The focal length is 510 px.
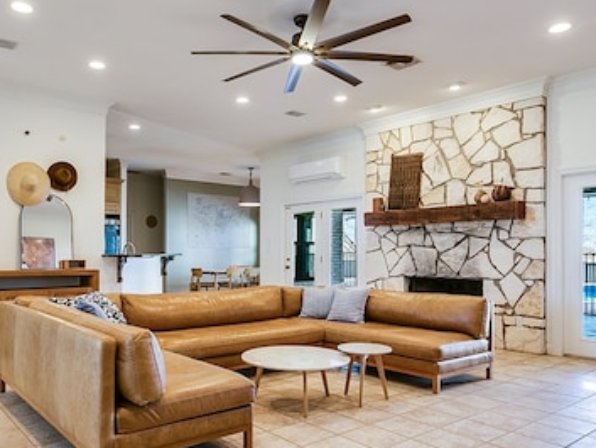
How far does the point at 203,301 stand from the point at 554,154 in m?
4.24

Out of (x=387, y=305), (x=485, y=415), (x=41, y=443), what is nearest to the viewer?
(x=41, y=443)

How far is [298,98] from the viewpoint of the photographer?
6460 millimetres

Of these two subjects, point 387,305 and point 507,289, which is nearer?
point 387,305

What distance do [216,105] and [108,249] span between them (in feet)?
15.3

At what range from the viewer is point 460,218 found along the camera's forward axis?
6.45 meters

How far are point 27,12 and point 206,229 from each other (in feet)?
27.1

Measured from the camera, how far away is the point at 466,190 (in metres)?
6.69

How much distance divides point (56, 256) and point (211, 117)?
9.29 feet

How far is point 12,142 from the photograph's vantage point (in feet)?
18.5

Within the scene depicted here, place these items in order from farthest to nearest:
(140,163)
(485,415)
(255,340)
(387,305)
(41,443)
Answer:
(140,163) → (387,305) → (255,340) → (485,415) → (41,443)

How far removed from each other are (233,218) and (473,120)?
281 inches

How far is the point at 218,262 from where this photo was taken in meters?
12.1

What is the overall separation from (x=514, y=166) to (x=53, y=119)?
5523 millimetres

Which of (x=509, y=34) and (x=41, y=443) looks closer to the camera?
(x=41, y=443)

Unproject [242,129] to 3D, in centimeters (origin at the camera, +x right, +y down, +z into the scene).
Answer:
(-88, -144, 786)

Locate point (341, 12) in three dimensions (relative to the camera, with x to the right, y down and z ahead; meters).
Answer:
(0.33, -1.67, 4.19)

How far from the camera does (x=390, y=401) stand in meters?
4.02

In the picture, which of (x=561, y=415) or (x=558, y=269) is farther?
(x=558, y=269)

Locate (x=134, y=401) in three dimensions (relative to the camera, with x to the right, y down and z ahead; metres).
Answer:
(-0.81, 0.88, 2.41)

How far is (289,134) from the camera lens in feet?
27.2

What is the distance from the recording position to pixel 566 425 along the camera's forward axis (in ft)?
11.8

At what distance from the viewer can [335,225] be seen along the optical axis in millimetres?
8258
